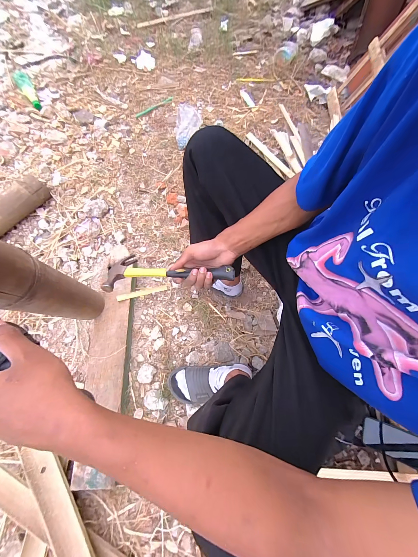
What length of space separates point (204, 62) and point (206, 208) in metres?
1.264

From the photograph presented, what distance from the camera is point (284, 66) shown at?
4.073ft

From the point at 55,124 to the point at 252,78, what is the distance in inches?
41.33

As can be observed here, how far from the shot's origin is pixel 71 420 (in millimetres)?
180

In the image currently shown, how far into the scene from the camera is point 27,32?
4.270 feet

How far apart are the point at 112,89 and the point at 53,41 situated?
1.799 ft

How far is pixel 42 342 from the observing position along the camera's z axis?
0.727 m

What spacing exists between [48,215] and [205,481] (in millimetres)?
1051

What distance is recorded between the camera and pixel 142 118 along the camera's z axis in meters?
1.096

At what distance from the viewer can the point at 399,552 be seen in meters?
0.149

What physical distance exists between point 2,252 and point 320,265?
43.4 centimetres

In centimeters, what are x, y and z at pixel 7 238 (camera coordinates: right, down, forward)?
(-77.5, -15.3, 85.0)

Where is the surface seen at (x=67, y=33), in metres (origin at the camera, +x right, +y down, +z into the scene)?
(-0.830, -1.437, 1.298)

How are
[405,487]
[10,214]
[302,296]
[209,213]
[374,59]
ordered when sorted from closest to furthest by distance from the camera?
[405,487] < [302,296] < [209,213] < [10,214] < [374,59]

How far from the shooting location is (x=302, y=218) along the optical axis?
40.0 centimetres

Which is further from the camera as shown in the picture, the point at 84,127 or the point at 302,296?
the point at 84,127

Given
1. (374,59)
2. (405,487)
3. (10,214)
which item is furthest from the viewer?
(374,59)

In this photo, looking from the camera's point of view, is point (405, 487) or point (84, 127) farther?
point (84, 127)

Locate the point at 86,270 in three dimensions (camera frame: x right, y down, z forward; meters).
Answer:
(-0.455, -0.029, 0.820)

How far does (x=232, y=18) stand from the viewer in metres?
1.419

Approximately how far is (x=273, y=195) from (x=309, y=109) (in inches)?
45.09

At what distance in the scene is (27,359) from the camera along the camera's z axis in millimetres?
200

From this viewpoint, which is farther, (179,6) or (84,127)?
(179,6)
